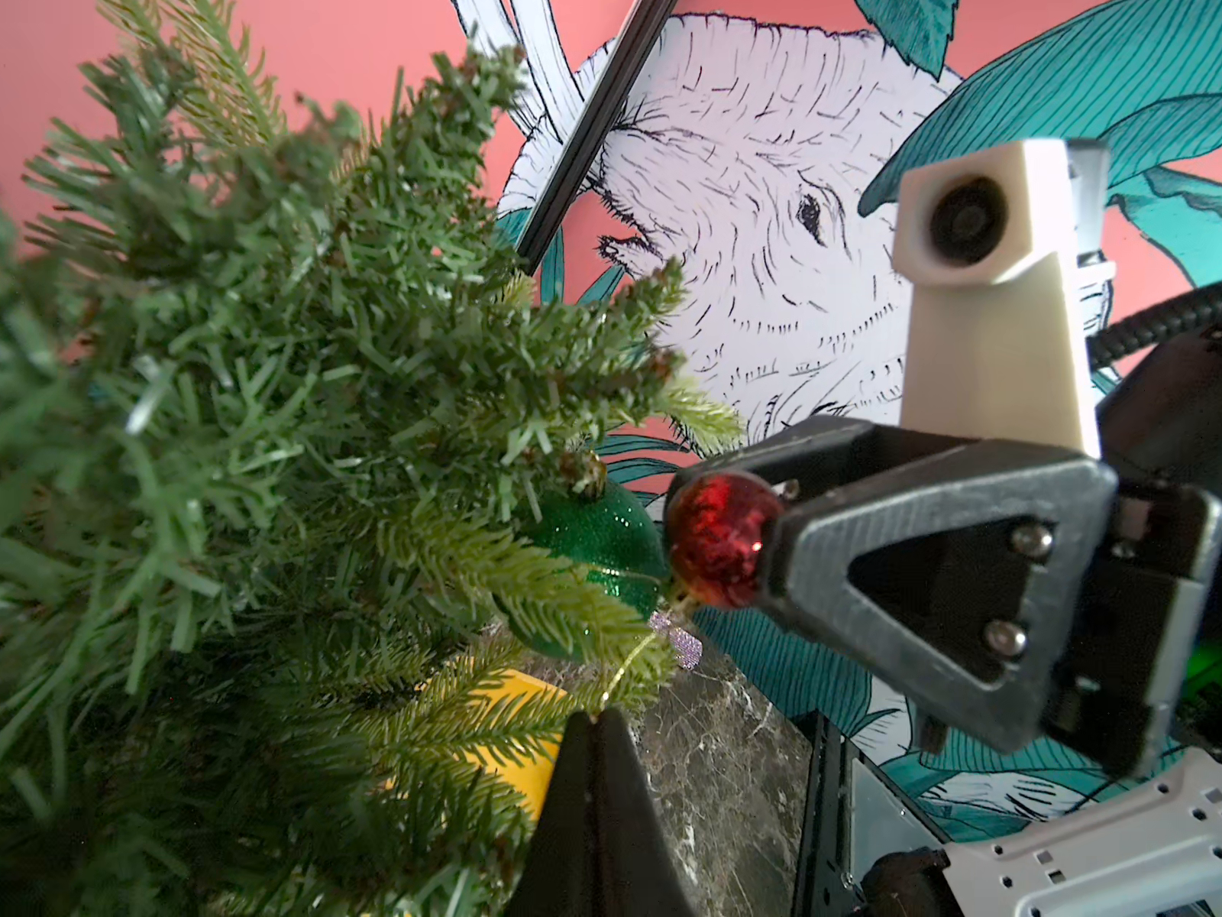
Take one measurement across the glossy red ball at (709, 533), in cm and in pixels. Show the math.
Physical size ≈ 1.9 cm
Edge pixels: (669, 520), (760, 550)
Apparent size = √((760 − 669)² + (550 − 520)²) = 96 px
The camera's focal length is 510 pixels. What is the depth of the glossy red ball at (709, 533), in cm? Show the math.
Depth = focal length × physical size / apparent size = 510 × 1.9 / 96 = 10.1 cm
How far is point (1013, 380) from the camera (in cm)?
13.5
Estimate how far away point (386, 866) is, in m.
0.110
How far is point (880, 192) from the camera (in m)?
0.585
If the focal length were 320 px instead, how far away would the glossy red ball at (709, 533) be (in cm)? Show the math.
Depth = focal length × physical size / apparent size = 320 × 1.9 / 96 = 6.3 cm
